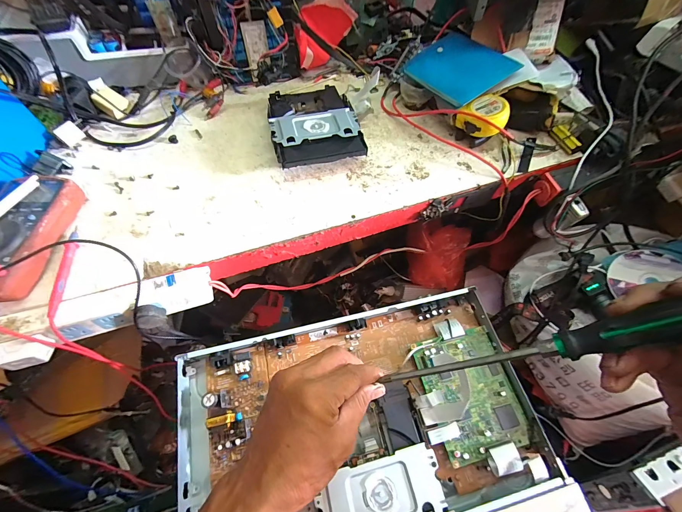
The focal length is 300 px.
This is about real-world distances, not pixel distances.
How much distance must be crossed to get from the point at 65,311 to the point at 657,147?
916 mm

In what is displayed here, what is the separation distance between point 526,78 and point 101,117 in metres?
0.71

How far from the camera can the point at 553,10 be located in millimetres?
486

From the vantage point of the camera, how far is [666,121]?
1.675 ft

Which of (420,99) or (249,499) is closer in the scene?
(249,499)

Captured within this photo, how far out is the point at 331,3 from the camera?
0.55 meters

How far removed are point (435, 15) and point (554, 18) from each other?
0.734ft

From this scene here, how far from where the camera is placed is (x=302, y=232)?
407 mm

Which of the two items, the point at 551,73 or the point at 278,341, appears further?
the point at 551,73

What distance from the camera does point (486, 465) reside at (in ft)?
1.17

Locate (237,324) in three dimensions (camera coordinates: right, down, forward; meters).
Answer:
(-0.244, 0.161, 0.709)

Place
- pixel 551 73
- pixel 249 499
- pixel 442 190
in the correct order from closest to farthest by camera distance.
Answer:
1. pixel 249 499
2. pixel 442 190
3. pixel 551 73

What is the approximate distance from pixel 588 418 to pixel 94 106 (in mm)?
1023

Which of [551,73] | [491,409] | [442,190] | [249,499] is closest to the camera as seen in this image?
[249,499]

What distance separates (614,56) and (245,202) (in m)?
0.65

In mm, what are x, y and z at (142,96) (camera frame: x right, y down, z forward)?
(-337, -272, 513)

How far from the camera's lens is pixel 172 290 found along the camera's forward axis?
14.58 inches

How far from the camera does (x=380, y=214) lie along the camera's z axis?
0.43 metres

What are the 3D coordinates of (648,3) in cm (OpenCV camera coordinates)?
(45.7, -37.6, 44.9)

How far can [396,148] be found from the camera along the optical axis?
499mm

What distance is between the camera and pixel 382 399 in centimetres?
36.8

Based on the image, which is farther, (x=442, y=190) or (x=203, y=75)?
(x=203, y=75)

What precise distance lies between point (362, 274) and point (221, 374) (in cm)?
42.8
